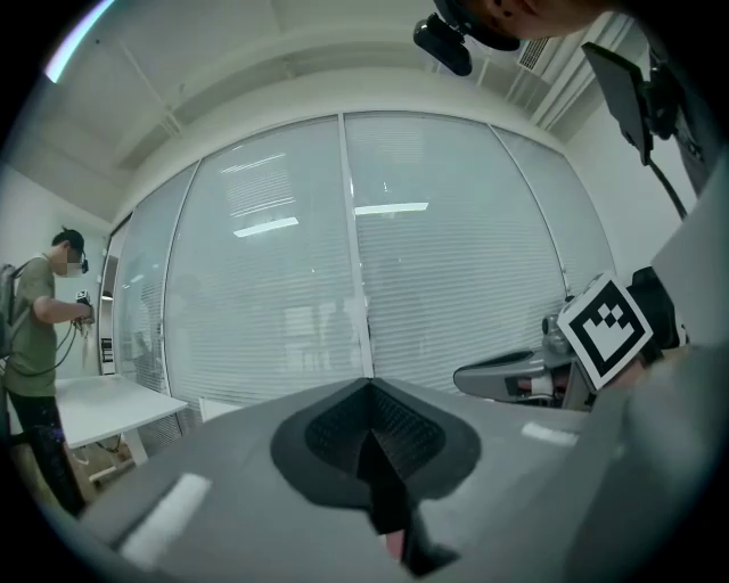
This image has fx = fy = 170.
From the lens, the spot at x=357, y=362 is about 574 mm away.
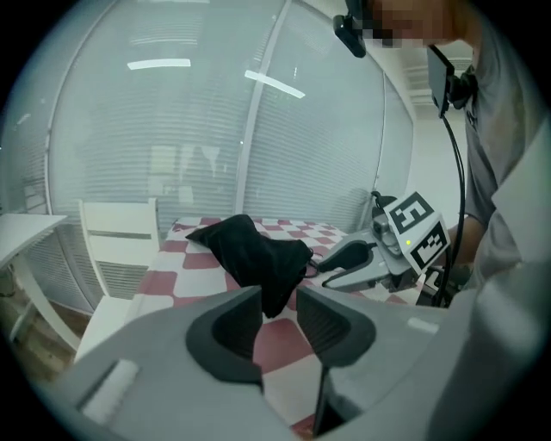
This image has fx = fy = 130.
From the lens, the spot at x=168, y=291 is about 163 mm away.
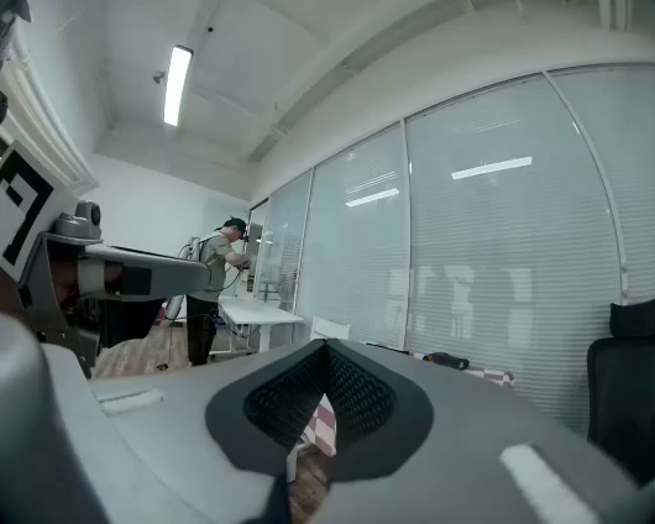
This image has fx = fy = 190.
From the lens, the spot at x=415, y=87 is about 1045 mm away.
